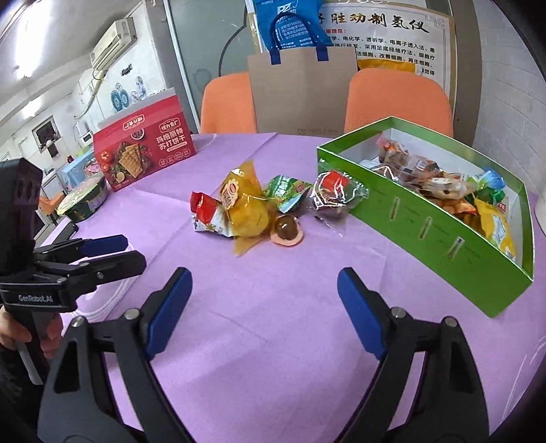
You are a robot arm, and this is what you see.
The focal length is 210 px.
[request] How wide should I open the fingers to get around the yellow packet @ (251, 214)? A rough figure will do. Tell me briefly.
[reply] Roughly 2 inches.
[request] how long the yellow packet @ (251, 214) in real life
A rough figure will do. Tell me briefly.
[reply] About 4 inches.
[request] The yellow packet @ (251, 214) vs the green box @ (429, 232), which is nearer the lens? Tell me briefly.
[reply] The green box sits closer.
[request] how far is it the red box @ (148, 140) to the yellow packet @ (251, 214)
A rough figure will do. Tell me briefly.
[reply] Approximately 13 inches.
